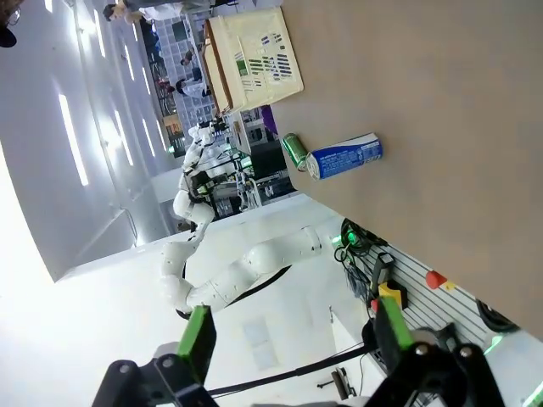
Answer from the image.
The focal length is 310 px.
How far do you reckon the blue can at pixel <347, 157> is from the green can at pixel <294, 152>? Answer in centimeters. Leave out the unit.
42

how far apart the surface at <93, 363> and the basket at pixel <254, 54>
Answer in centimeters. Leave out the unit.
244

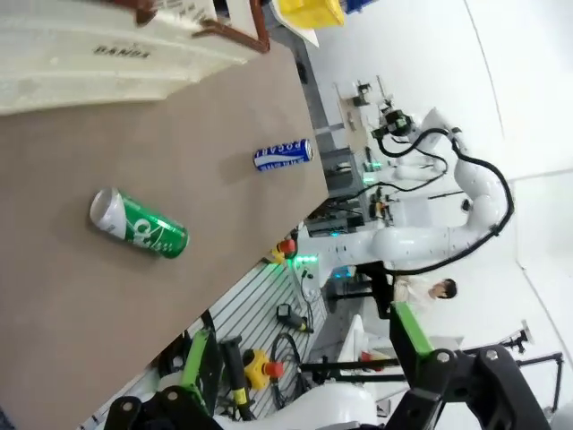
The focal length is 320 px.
How far do you reckon the basket at pixel <107, 50> is from the surface at <78, 218>? Answer in centimeters. Leave out the unit.
20

how far apart the green can at pixel <138, 225> and the blue can at pixel <283, 155>
Answer in centimeters. Leave out the unit.
42

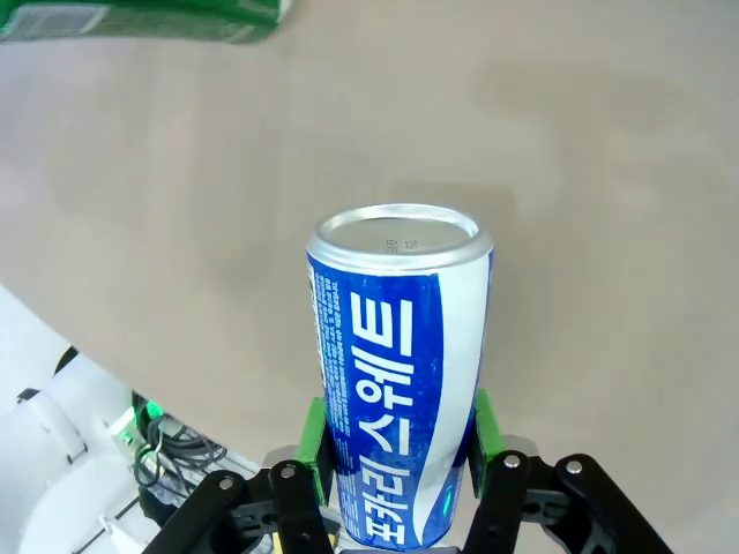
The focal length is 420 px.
How far do you reckon the blue can at pixel <398, 382> is from the surface at <606, 374>? Answer in centimeters. Leave out the unit.
13

how far apart the surface at <233, 134> and the surface at <255, 293>
Answer in centimeters. Leave out the unit.
9

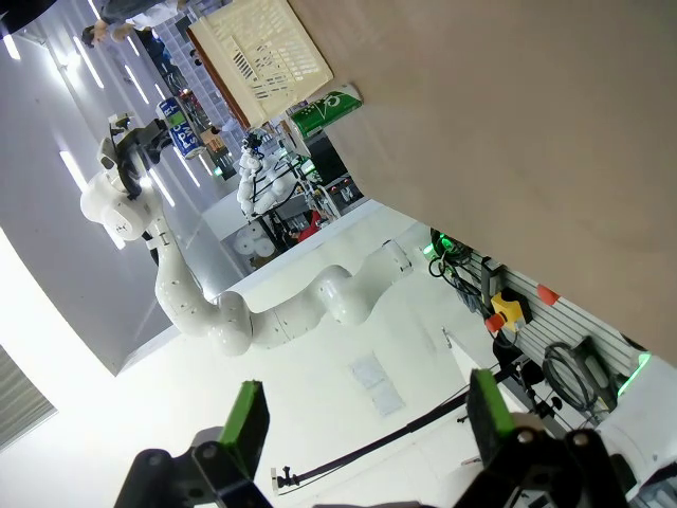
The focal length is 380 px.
How far do you reckon the surface at <333, 399> is from the grey slotted wall panel at pixel <577, 319>? Answer in centimeters. Leave out the unit.
194

how far apart the red button at pixel <494, 323> and the surface at <430, 419>
Answer in centimeters. Leave out the unit.
27

